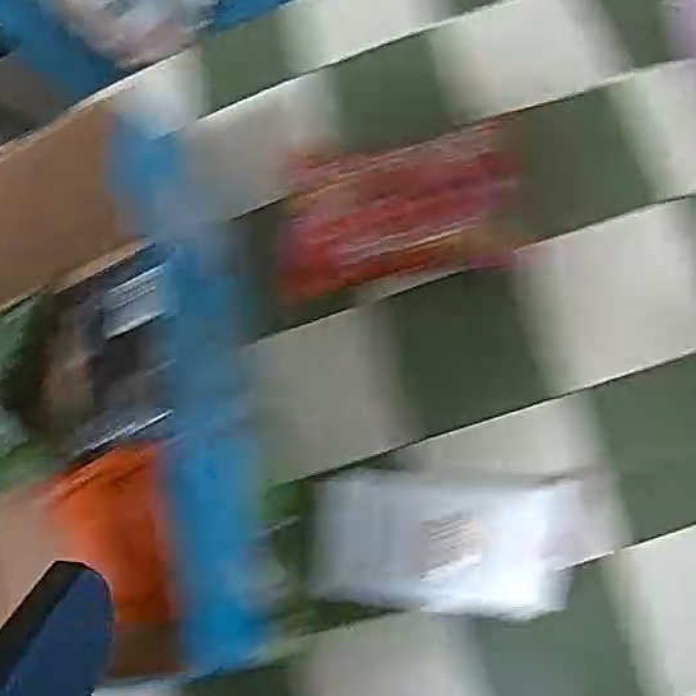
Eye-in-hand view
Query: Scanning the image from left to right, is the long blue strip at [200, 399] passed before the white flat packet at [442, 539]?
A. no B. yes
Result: B
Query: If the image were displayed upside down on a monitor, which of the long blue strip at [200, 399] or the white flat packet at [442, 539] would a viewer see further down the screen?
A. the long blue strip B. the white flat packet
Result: A
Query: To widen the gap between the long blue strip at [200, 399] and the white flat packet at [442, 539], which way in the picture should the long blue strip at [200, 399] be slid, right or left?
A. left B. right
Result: A
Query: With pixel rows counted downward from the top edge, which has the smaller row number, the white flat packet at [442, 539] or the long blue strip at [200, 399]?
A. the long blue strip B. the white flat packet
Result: A
